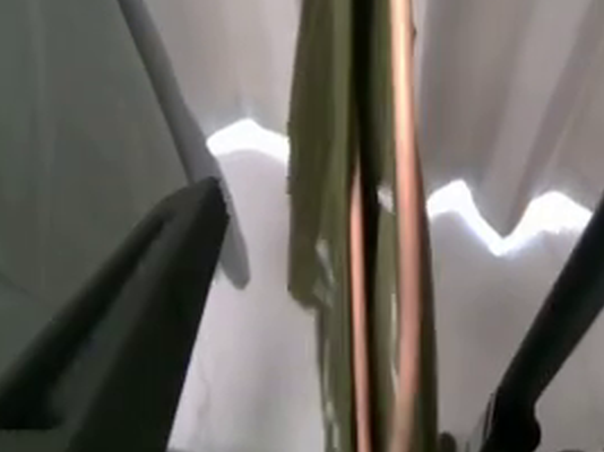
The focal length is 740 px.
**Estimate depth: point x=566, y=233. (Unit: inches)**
48.1 in.

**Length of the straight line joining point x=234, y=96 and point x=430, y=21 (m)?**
0.446 m.

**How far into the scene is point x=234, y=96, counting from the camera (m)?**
1.266 m.

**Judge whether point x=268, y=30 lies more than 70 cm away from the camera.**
Yes.

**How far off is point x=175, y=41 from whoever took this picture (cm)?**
117.7 cm.

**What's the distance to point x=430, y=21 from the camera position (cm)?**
91.4 cm.

